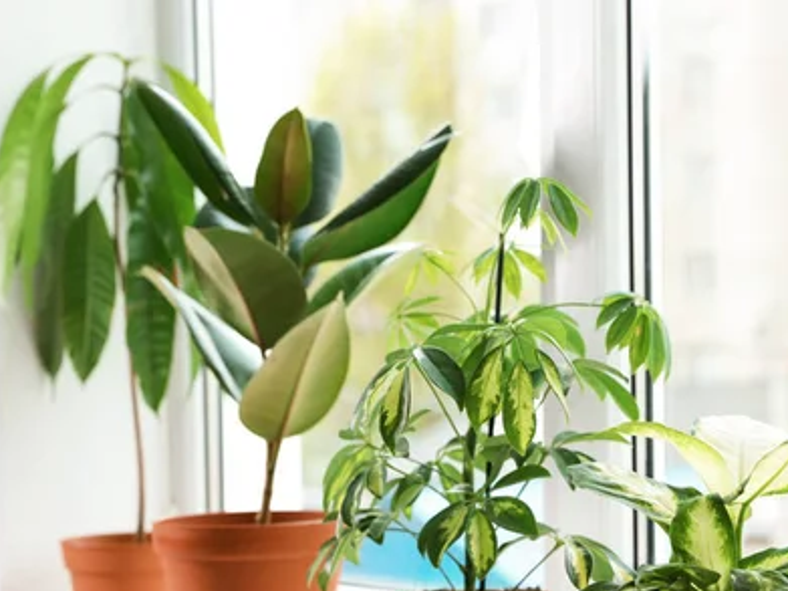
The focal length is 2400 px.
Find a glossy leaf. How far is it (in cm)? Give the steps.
Location: (13, 178)
Edge pixels: (1, 293), (39, 73)
Apparent span = sqrt((39 - 1)^2 + (293 - 73)^2) = 223 px
Real span: about 18.9 cm
Distance from the camera = focal length * real span / apparent span = 2400 * 18.9 / 223 = 203.4 cm
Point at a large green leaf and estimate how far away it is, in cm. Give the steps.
Location: (43, 164)
Edge pixels: (27, 297), (67, 65)
Apparent span = sqrt((67 - 27)^2 + (297 - 65)^2) = 235 px
Real span: about 20.1 cm
Distance from the camera = focal length * real span / apparent span = 2400 * 20.1 / 235 = 205.3 cm
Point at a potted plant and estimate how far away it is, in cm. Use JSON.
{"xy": [269, 380], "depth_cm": 179.4}
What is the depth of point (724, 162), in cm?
180.6
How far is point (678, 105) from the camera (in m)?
1.827
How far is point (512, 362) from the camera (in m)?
1.585
